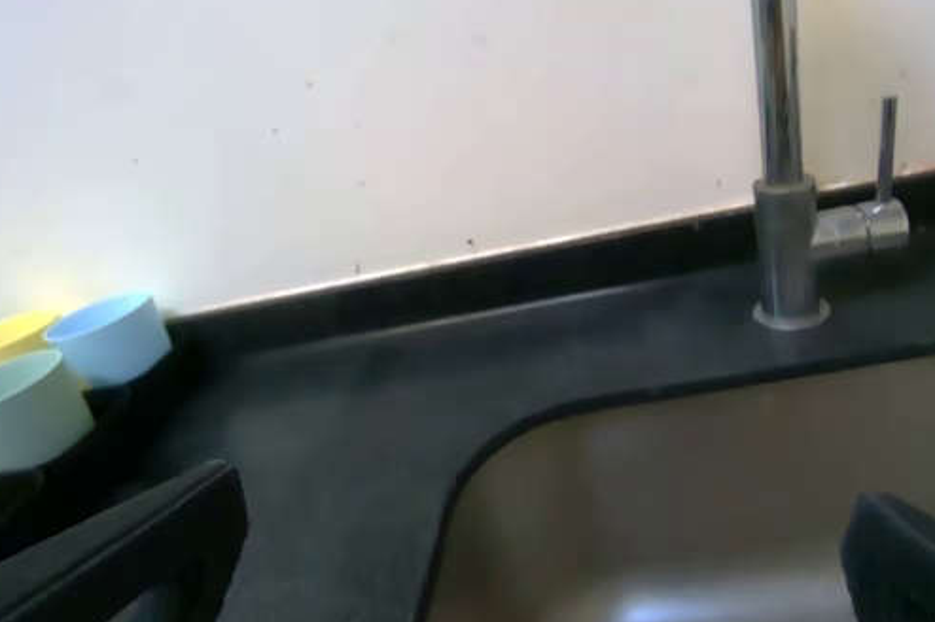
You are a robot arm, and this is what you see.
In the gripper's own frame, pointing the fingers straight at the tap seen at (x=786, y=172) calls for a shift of 14 centimetres right and 3 centimetres down.
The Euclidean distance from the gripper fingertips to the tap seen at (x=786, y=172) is 32 centimetres.
